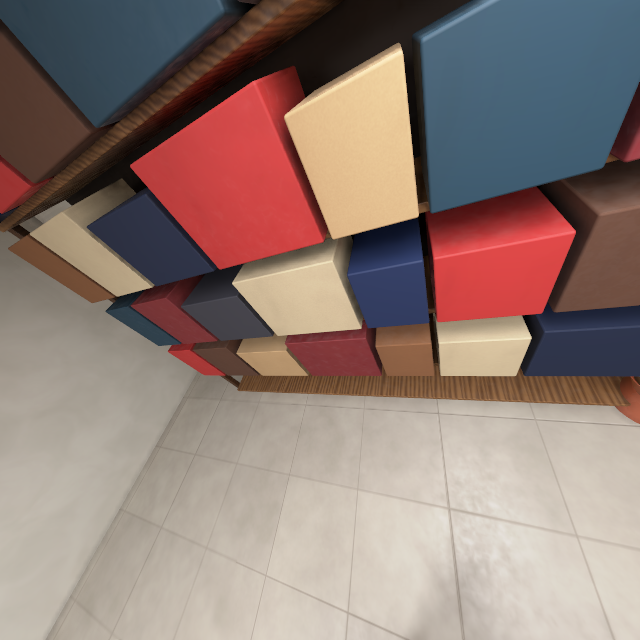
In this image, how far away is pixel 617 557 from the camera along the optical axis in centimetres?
113.8

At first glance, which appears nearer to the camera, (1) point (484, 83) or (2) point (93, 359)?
(1) point (484, 83)

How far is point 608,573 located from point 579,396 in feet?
2.869

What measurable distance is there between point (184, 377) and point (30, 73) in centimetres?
314.6

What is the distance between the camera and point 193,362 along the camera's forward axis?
2.026 meters

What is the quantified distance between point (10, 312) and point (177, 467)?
6.598ft

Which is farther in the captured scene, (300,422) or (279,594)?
(300,422)

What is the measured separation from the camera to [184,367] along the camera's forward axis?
10.464 ft

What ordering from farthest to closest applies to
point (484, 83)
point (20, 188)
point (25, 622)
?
point (25, 622)
point (20, 188)
point (484, 83)

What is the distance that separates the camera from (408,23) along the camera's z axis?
0.731 meters

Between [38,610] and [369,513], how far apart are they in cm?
284.2

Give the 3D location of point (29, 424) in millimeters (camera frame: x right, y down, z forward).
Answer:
(-2434, 876, 1931)

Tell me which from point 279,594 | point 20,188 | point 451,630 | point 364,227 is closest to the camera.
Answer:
point 364,227

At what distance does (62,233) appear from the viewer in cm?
106.3

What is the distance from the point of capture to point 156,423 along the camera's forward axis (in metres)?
2.803

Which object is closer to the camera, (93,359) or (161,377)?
(93,359)

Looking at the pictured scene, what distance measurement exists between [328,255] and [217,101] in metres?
0.821

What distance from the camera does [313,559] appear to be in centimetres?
156.9

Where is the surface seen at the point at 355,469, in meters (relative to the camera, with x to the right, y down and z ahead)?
(0.279, 1.174, 1.809)

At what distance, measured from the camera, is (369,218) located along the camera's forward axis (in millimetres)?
729

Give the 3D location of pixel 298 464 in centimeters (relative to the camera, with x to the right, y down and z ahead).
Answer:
(-18.6, 125.3, 199.9)

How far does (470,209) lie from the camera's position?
88.5cm

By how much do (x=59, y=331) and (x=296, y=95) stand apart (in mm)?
2856
